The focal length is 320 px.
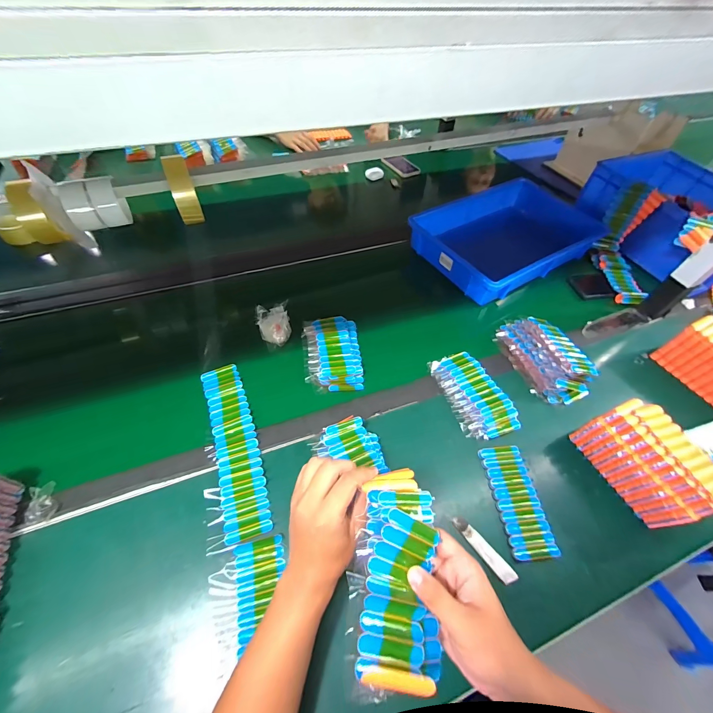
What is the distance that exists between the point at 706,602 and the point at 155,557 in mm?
1717

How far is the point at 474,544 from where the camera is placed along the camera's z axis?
440 mm

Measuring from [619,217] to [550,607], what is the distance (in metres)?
0.917

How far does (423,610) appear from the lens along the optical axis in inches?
11.09

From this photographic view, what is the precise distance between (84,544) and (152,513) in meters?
0.083

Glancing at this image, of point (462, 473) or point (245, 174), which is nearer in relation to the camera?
point (462, 473)

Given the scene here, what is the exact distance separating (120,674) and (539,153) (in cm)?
171.0

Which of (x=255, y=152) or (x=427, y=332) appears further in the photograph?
(x=255, y=152)

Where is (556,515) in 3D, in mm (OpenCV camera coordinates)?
(298, 237, 474)

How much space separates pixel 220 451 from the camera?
48.4 cm

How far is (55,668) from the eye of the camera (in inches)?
13.58

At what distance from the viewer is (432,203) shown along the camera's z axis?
1403 mm

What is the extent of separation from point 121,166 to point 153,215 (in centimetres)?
18.2

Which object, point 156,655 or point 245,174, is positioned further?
point 245,174

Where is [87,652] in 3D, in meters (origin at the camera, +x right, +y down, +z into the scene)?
(-0.310, 0.341, 0.355)

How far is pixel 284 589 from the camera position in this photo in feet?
1.030

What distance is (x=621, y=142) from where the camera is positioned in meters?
1.008

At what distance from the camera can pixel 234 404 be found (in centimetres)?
54.2

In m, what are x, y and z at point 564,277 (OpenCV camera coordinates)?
(0.506, -0.192, 0.783)

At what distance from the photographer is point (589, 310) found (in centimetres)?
77.3

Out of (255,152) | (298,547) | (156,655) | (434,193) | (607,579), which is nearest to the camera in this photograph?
(298,547)

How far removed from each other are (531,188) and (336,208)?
102.9 cm

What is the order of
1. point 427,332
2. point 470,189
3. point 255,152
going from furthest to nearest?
point 470,189, point 255,152, point 427,332
